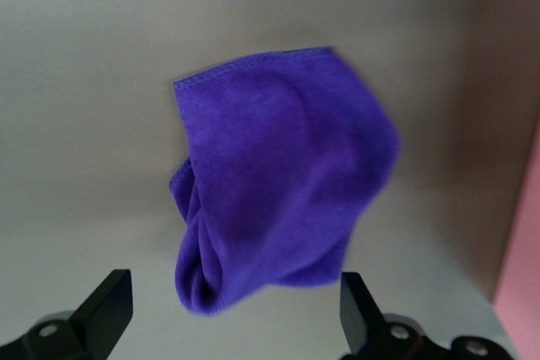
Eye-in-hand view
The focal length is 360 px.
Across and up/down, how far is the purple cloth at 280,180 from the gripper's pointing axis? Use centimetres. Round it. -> Right: 2 cm; up: 3 cm
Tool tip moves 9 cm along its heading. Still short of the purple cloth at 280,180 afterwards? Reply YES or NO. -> NO
